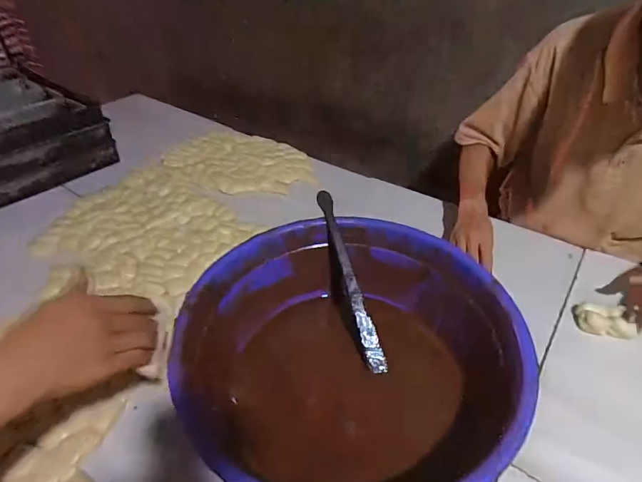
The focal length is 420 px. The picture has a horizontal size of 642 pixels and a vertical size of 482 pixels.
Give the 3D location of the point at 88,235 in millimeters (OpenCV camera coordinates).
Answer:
(-465, -11, 837)

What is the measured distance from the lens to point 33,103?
106.4 centimetres

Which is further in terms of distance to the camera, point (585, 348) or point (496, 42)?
point (496, 42)

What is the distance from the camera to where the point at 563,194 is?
2.738 ft

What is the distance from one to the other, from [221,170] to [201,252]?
0.320 metres

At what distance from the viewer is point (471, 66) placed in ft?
3.574

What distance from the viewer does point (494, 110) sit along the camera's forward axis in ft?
2.840

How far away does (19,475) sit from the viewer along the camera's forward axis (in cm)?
50.7

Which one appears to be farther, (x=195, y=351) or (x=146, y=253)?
(x=146, y=253)

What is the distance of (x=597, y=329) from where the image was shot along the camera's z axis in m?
0.670

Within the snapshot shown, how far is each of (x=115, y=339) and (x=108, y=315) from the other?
0.025m

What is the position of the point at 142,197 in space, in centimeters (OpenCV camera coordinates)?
(-42.2, -10.4, 98.7)

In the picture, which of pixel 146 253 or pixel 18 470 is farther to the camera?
pixel 146 253

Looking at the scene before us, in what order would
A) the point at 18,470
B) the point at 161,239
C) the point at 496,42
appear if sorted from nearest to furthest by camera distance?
1. the point at 18,470
2. the point at 161,239
3. the point at 496,42

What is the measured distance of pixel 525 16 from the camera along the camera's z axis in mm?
951

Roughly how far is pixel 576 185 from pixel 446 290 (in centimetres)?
40.0

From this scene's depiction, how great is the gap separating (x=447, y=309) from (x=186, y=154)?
854mm

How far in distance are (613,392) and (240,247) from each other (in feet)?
2.172

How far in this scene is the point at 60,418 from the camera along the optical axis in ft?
1.829

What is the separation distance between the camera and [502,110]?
0.857 m

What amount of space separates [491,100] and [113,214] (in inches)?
32.77

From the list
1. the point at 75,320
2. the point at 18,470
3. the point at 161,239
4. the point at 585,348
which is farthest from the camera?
the point at 161,239

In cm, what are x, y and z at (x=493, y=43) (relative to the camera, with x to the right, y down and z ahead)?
(42.4, -48.5, 102.7)
